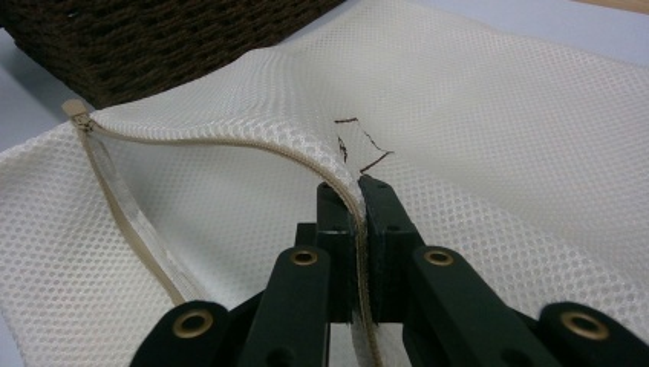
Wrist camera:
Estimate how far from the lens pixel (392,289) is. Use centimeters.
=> approximately 8 cm
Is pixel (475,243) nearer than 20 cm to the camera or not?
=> yes
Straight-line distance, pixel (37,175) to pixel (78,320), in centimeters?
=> approximately 8 cm
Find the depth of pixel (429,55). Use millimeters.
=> approximately 266 mm
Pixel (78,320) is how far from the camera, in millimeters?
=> approximately 139 mm
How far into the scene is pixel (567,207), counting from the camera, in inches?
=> approximately 7 in
